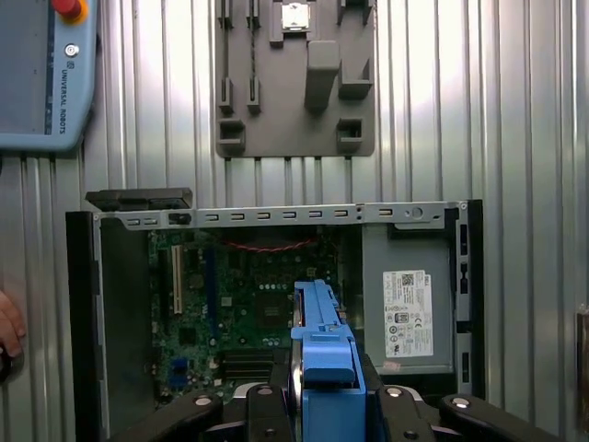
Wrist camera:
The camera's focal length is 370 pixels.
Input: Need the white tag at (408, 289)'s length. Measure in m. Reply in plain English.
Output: Roughly 0.077 m at its longest.
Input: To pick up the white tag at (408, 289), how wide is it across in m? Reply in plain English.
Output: Around 0.042 m, I'd say.
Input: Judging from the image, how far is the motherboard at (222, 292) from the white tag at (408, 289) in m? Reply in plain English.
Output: Somewhere around 0.243 m.
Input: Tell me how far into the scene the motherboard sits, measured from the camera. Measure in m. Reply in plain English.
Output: Depth: 0.468 m.
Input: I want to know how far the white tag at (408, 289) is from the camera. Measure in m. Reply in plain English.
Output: I'd estimate 0.323 m.
